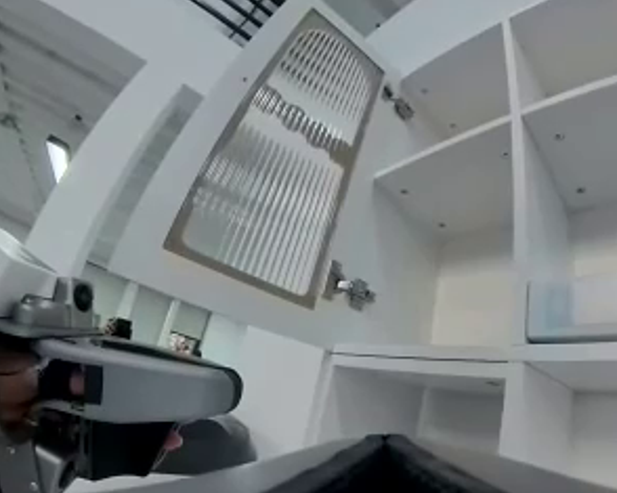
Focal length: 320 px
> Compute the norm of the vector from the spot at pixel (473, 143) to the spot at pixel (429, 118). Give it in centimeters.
36.2 cm or so.
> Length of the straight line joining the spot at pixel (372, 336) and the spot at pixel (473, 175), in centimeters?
Roughly 31.5 cm.
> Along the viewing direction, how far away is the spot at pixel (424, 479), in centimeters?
7.1 cm, roughly.
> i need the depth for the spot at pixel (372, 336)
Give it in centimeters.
The camera is 49.1 cm from the spot at pixel (372, 336).
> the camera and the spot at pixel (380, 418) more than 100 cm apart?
no
